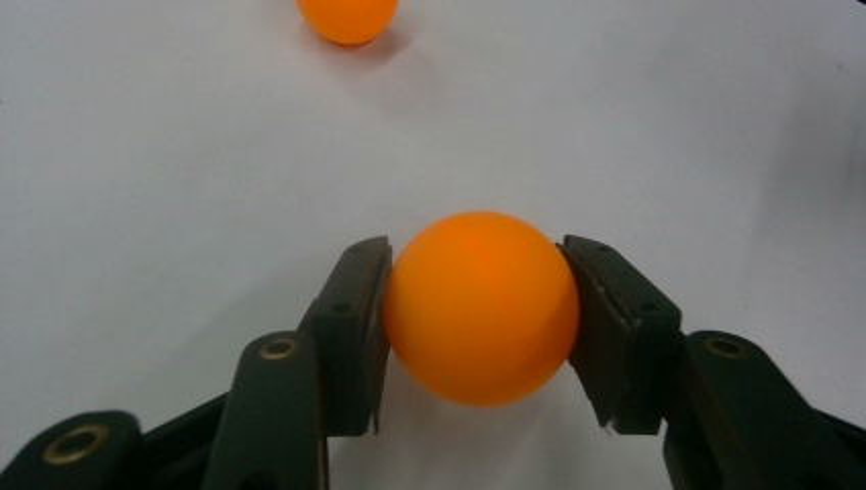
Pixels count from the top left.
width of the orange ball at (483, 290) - 3 cm.
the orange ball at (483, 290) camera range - 7 cm.
